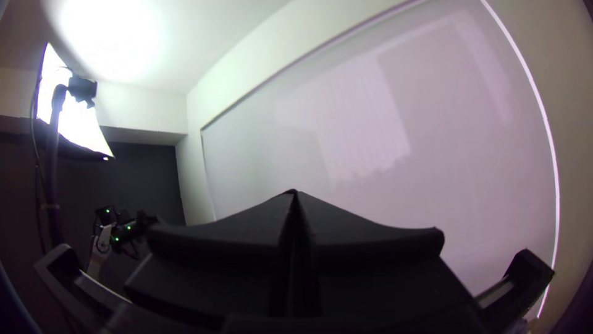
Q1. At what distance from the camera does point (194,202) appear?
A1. 151.9 cm

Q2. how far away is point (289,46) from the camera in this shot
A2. 101.7 cm

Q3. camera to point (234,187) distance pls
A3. 122.1 cm

